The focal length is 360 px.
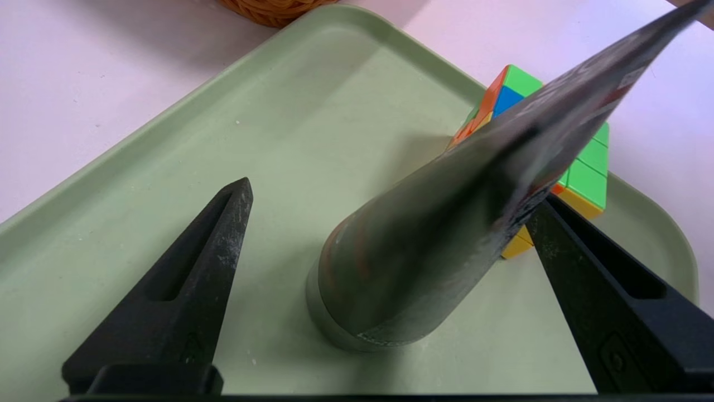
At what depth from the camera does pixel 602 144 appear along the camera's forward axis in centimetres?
15.6

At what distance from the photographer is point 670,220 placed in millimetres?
216

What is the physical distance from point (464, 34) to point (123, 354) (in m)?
0.29

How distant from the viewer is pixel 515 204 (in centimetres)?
6.7

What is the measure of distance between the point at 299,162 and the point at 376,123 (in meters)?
0.05

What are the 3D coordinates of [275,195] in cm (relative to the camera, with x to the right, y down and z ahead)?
(-3.6, -0.4, 16.2)

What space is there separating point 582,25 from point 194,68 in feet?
1.18

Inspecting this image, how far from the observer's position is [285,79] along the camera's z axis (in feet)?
0.64

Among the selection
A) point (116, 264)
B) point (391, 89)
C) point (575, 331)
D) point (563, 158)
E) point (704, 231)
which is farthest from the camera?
point (704, 231)

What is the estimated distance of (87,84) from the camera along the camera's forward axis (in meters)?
0.16

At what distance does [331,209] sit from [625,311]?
0.12m

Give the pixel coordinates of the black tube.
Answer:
(413, 257)

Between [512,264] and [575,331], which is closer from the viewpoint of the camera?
[575,331]

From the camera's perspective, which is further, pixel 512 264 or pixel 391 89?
pixel 391 89

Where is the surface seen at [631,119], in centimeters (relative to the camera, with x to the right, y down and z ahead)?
(22.4, -6.9, 29.0)

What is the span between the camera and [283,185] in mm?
166

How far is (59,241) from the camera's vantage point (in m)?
0.13

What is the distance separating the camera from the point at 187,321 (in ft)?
0.24
